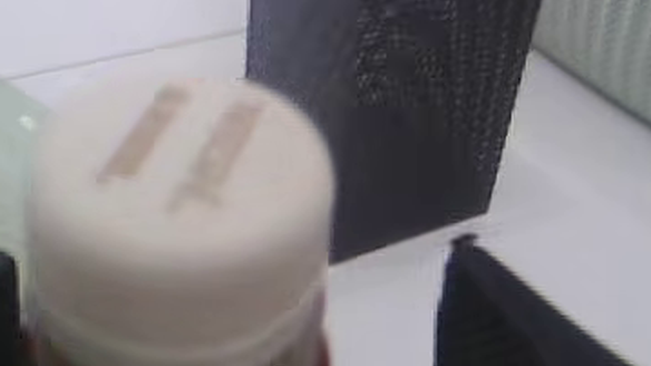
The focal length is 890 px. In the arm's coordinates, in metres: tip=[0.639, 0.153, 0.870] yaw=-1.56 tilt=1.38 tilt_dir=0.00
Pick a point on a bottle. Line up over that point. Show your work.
Bottle: at (182, 198)
Where the gripper would land: (229, 311)
Error right in the picture: about -0.006 m
Error up in the picture: about -0.020 m, ignoring height (the point only appears above the landing spot because of the viewpoint)
Picture right, in the arm's axes = (cos(yaw), sin(yaw)) = (cos(-1.56), sin(-1.56)) = (0.011, -1.000)
Picture up, in the arm's axes = (-sin(yaw), cos(yaw)) = (1.000, 0.011)
Move = error right * picture right + error up * picture up = -0.006 * (0.011, -1.000) + (-0.020) * (1.000, 0.011) = (-0.020, 0.006) m
Goal = tip + move = (0.639, 0.153) + (-0.020, 0.006) = (0.619, 0.159) m
Length of the move = sqrt((-0.020)^2 + 0.006^2) = 0.021 m
Lined up to begin with (within 0.02 m)? 0.021 >= 0.02, so no
